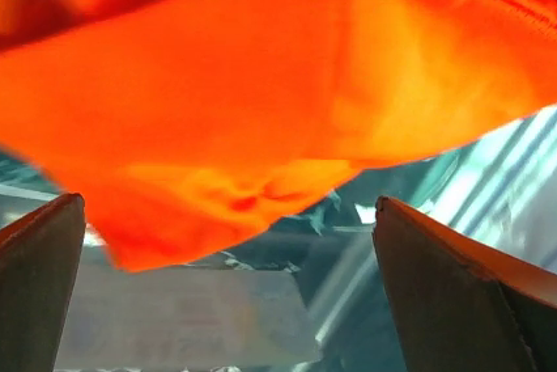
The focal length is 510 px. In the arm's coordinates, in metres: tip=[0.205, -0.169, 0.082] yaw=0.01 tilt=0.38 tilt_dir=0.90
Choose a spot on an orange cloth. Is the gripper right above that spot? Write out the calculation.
Orange cloth: at (207, 21)
Where the gripper would land: (209, 169)
Offset right in the picture ≈ -0.001 m
Offset up in the picture ≈ 0.052 m
Picture right, in the arm's axes = (cos(yaw), sin(yaw)) = (cos(0.01), sin(0.01)) = (1.000, 0.010)
Picture up, in the arm's axes = (-sin(yaw), cos(yaw)) = (-0.010, 1.000)
Move = offset right × picture right + offset up × picture up = -0.001 × (1.000, 0.010) + 0.052 × (-0.010, 1.000) = (-0.002, 0.052) m
Target = tip + move = (0.205, -0.169) + (-0.002, 0.052) = (0.203, -0.117) m
Distance to move = √((-0.002)² + 0.052²) = 0.052 m
Lined up (within 0.02 m)? 0.052 ≥ 0.02, so no
